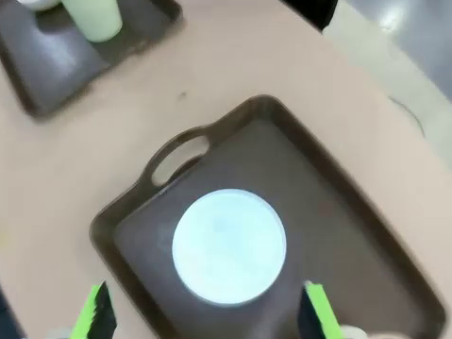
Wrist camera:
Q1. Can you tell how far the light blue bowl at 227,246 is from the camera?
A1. 34.4 cm.

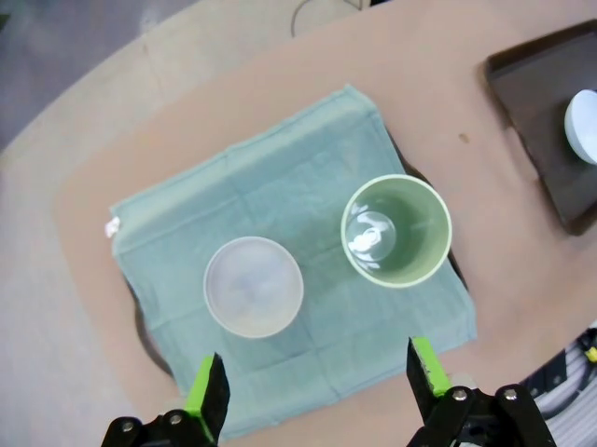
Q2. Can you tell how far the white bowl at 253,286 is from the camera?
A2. 39.4 cm.

